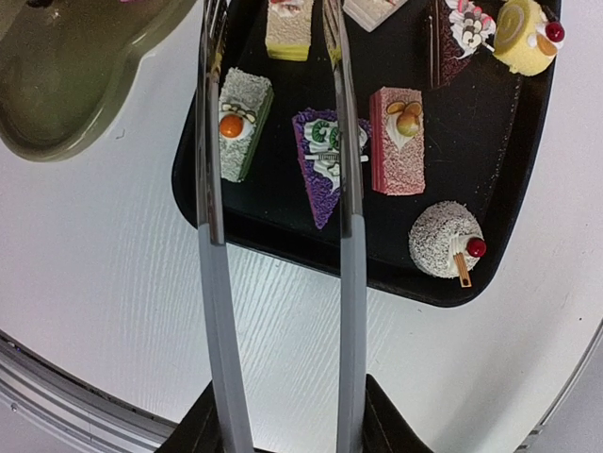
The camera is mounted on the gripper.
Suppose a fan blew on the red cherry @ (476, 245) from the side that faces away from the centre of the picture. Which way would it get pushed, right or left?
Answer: Left.
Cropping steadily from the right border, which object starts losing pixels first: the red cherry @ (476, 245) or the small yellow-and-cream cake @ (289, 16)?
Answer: The red cherry.
